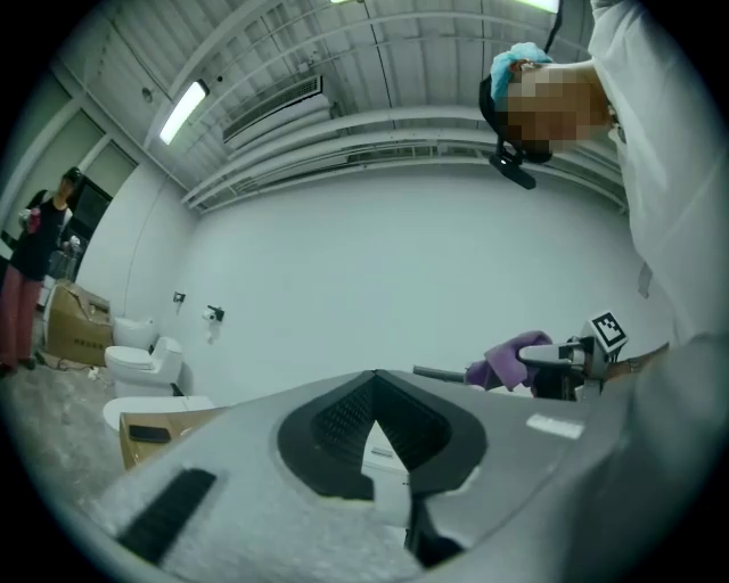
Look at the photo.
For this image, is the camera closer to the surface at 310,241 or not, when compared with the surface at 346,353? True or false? false
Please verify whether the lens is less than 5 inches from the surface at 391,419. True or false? true
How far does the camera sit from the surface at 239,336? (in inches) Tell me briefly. Depth: 45.3 inches.
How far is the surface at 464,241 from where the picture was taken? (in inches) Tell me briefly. About 38.9 inches.
